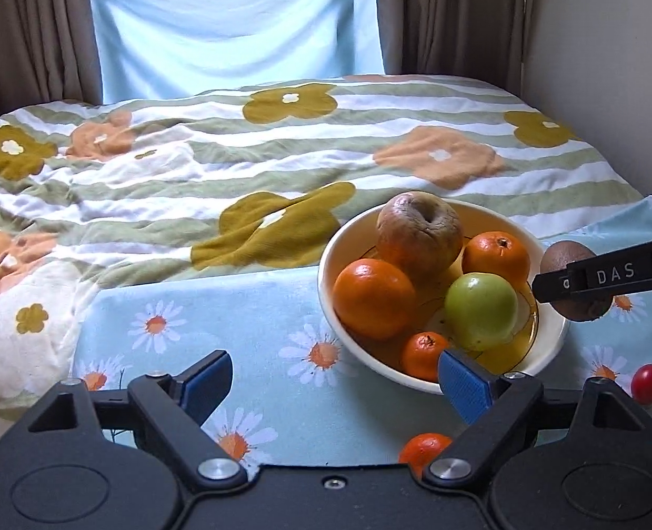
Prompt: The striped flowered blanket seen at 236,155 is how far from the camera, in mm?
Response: Roughly 861 millimetres.

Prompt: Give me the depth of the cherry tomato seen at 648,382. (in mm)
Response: The camera is 212 millimetres from the cherry tomato seen at 648,382.

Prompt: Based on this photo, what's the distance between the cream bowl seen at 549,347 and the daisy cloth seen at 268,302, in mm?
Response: roughly 221 millimetres

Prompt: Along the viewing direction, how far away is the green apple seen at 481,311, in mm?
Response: Close to 244 millimetres.

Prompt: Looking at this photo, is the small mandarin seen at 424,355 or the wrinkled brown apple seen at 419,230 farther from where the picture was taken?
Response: That's the wrinkled brown apple.

